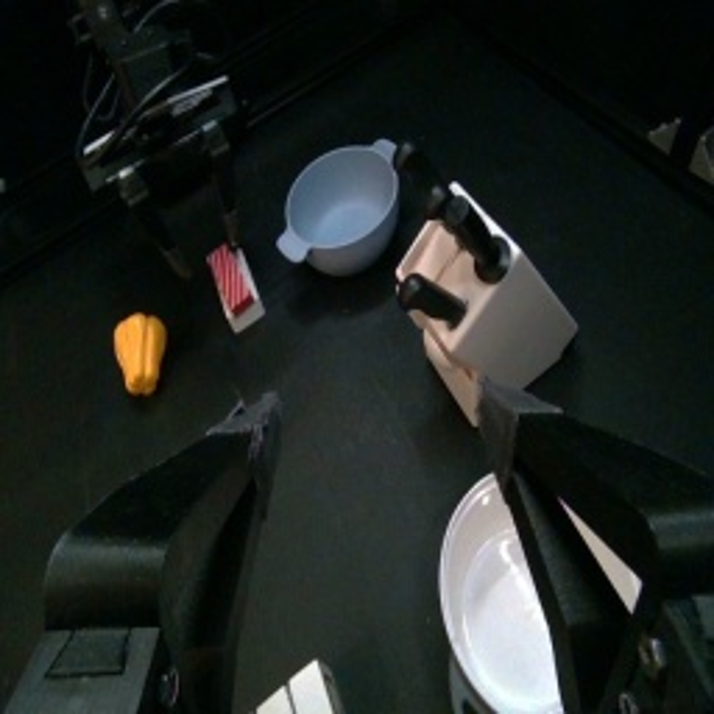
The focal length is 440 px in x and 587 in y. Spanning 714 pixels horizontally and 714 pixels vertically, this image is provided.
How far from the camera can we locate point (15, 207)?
2.062 feet

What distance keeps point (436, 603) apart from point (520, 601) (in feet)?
0.179

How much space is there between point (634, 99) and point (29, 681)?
52.5 centimetres

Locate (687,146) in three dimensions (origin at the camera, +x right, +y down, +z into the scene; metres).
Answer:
(0.280, -0.134, 0.370)

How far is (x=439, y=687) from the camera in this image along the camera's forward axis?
273 millimetres

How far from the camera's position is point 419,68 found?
621mm

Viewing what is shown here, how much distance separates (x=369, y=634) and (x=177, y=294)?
369 millimetres

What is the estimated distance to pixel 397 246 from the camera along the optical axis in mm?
471

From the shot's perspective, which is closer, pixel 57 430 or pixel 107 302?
pixel 57 430

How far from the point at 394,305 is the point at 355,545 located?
18.3cm

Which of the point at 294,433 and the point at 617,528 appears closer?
the point at 617,528

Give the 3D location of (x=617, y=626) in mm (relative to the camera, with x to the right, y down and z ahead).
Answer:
(60, 47, 101)

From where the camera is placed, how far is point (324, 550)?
33.1cm

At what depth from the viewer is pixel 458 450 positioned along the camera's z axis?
13.69 inches

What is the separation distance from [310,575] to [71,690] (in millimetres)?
273

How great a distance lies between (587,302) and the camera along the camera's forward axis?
38.3 centimetres

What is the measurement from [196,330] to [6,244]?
0.368m

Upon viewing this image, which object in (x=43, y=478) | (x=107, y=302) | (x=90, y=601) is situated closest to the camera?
(x=90, y=601)

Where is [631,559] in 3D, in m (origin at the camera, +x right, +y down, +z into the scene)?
(0.049, 0.027, 0.078)

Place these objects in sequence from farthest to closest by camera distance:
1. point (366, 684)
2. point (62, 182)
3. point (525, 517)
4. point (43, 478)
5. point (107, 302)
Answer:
point (62, 182) → point (107, 302) → point (43, 478) → point (366, 684) → point (525, 517)

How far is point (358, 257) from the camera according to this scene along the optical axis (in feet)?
1.423

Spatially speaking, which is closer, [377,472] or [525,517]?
[525,517]

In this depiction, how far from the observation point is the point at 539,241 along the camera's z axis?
16.80 inches
